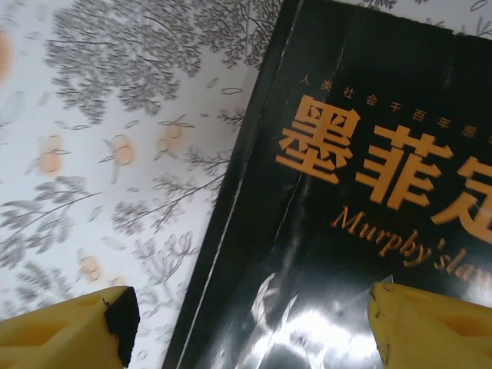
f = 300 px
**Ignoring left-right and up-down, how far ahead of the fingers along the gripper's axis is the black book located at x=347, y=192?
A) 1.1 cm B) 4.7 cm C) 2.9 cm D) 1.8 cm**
C) 2.9 cm

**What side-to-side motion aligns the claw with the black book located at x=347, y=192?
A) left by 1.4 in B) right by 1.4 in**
B) right by 1.4 in

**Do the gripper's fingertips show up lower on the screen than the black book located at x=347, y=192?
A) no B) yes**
B) yes

